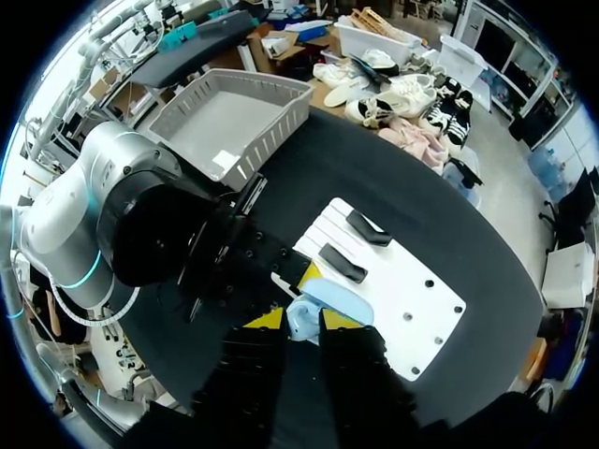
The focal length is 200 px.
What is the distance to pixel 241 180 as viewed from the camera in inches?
12.08

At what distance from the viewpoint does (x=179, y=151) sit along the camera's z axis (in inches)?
11.08

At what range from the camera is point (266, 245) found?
13.3 cm

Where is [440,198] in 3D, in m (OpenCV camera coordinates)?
(0.246, -0.065, 0.291)

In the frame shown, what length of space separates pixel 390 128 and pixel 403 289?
23.05 inches

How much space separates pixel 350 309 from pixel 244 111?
466 millimetres

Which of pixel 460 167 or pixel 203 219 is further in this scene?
pixel 460 167

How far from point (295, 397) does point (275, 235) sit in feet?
0.898

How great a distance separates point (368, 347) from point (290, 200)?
0.268m

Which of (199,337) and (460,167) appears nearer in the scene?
(199,337)

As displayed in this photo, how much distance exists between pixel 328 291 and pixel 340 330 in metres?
0.023

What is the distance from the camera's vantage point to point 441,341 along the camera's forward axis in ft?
0.741

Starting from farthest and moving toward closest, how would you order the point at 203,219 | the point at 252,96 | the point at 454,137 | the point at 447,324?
the point at 454,137 > the point at 252,96 > the point at 447,324 > the point at 203,219

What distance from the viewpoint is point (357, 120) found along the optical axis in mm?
596

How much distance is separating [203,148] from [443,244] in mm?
513

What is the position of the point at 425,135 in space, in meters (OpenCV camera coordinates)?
(0.415, -0.340, 0.517)

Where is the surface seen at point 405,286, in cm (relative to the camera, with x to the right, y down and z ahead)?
(15.1, 7.7, 25.9)

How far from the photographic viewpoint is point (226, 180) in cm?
26.8

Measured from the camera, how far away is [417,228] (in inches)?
11.16

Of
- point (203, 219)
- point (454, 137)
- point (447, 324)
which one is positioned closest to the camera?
point (203, 219)

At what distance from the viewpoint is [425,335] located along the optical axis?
236 millimetres

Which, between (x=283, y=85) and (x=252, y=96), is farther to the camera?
(x=252, y=96)

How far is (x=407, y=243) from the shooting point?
11.02 inches
